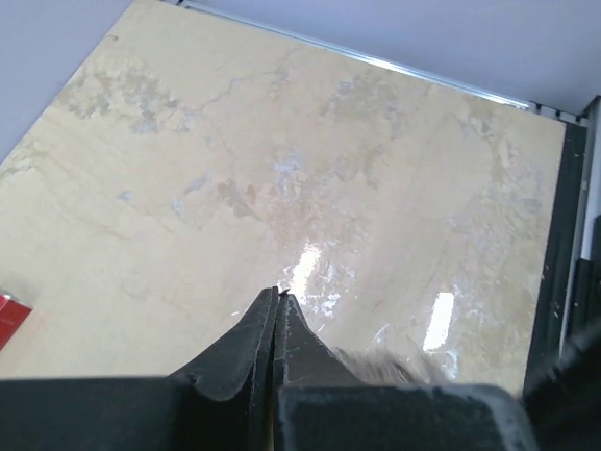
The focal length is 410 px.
viewer distance to the spot at pixel <521, 327> - 459mm
the spot at pixel <16, 158> z distance from camera - 544mm
shallower of the spot at pixel <144, 415> and the spot at pixel <111, 217> - the spot at pixel <144, 415>
the spot at pixel <16, 158> to the spot at pixel <144, 415> straight line - 642mm
the spot at pixel <108, 341> depth from viewpoint - 449mm
the spot at pixel <191, 241> z-depth - 498mm
the spot at pixel <400, 280> observed depth - 481mm
